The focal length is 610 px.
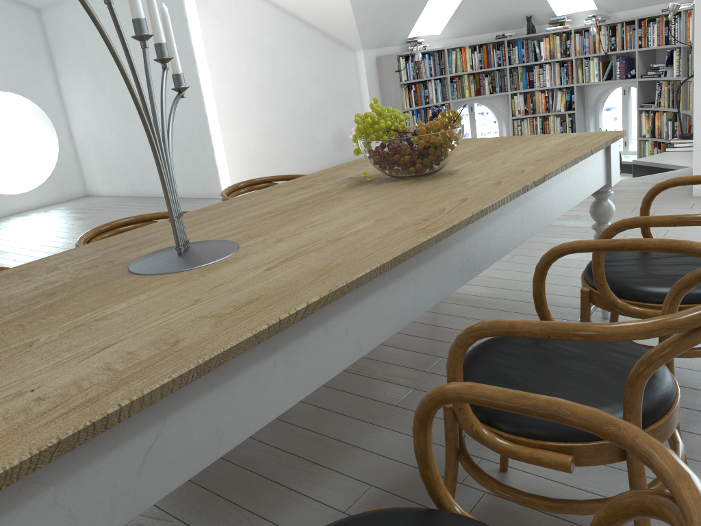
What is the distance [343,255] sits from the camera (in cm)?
129

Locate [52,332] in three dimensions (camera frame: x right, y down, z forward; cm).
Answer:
(-53, 16, 109)

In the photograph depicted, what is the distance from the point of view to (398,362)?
2.51 m

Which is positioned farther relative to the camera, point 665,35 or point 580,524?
point 665,35

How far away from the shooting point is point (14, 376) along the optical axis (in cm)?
92

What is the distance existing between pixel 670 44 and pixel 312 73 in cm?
439

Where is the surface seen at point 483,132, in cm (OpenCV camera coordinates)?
(583, -491, 2655)

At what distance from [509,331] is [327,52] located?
7.46m

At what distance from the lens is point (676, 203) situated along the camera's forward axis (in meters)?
4.20

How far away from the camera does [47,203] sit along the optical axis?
8624 millimetres

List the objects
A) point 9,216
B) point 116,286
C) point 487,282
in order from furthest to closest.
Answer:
point 9,216 → point 487,282 → point 116,286

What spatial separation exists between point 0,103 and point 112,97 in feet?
27.7

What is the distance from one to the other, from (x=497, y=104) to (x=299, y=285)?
9.01 m

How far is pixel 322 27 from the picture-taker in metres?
7.79

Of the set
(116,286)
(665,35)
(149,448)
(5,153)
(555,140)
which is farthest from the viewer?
(5,153)

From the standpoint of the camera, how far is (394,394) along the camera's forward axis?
2.27 metres

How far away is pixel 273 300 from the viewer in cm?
109

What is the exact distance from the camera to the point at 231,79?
6826 millimetres

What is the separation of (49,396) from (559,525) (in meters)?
1.28

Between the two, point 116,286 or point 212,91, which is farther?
point 212,91

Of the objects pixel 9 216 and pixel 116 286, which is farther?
pixel 9 216

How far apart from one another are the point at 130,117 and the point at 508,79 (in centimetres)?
540

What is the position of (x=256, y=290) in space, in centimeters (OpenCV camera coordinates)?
(-18, 9, 116)
